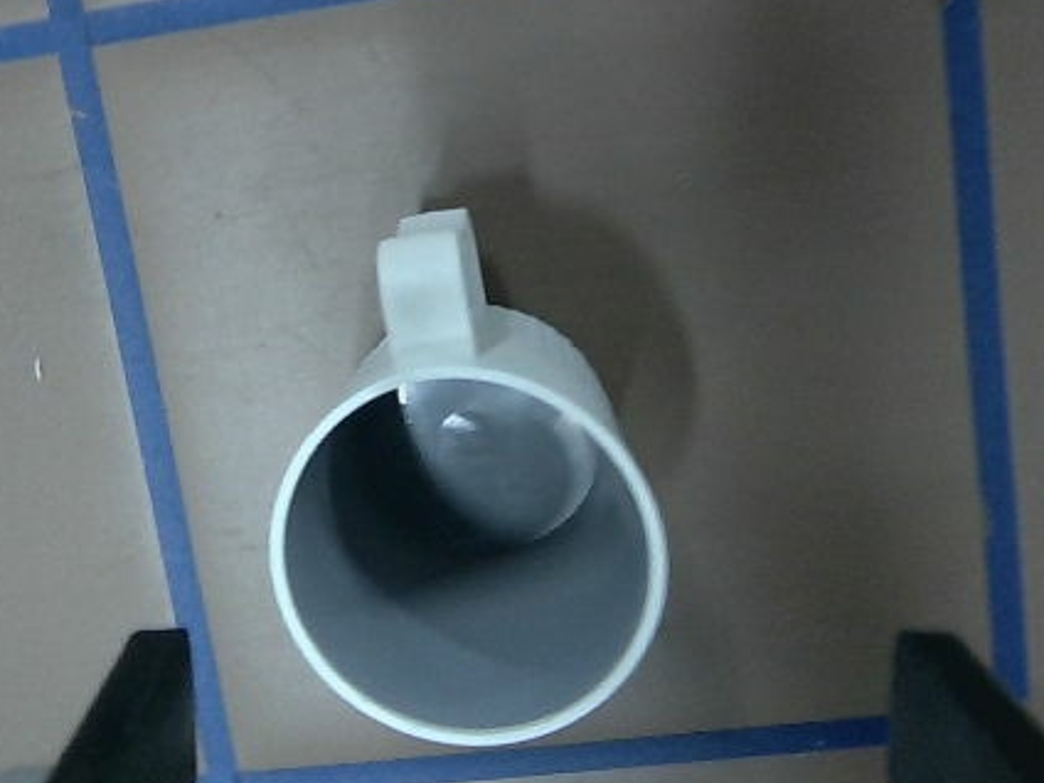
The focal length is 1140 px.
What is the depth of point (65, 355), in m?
0.32
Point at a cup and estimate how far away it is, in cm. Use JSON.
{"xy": [469, 547], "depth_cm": 32.4}
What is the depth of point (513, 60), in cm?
29.8
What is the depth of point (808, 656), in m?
0.33
